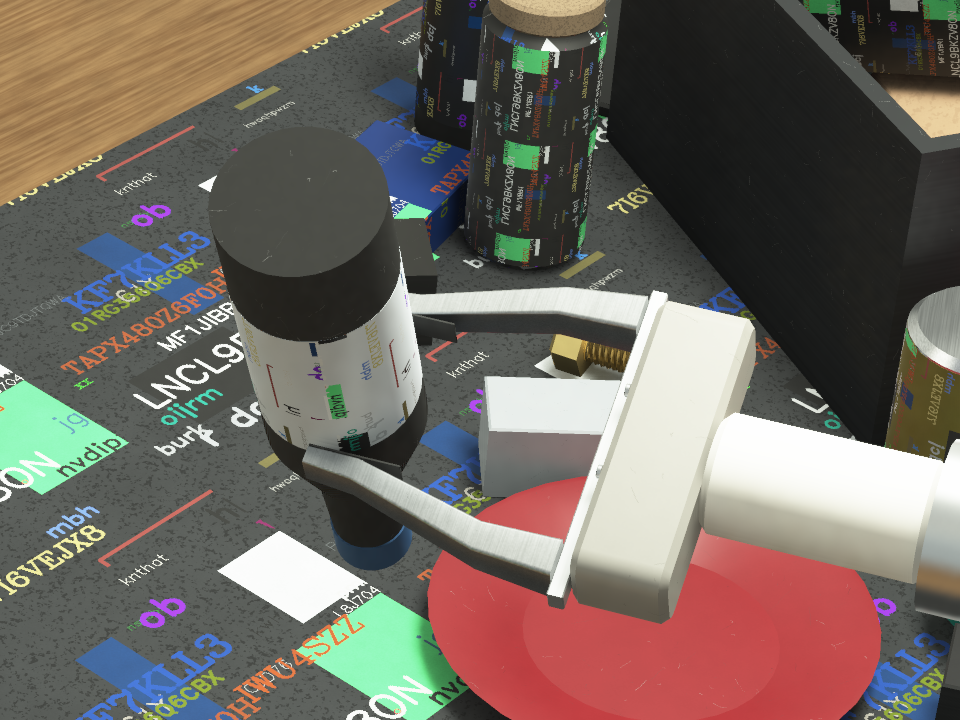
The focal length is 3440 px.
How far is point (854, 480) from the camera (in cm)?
116.9
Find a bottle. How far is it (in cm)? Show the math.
Pixel: (323, 314)
Opposite edges: (249, 370), (413, 327)
Apparent size = sqrt((413 - 249)**2 + (370 - 327)**2) = 170 px
Actual size ~ 5.9 cm
Distance = focal length * actual size / apparent size = 3440 * 5.9 / 170 = 119.4 cm
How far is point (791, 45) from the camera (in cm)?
165.2
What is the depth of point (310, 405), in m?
1.189
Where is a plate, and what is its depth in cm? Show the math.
Pixel: (684, 667)
Opposite edges: (431, 624), (879, 624)
Apparent size = 879 - 431 = 448 px
Actual size ~ 19.9 cm
Distance = focal length * actual size / apparent size = 3440 * 19.9 / 448 = 152.8 cm
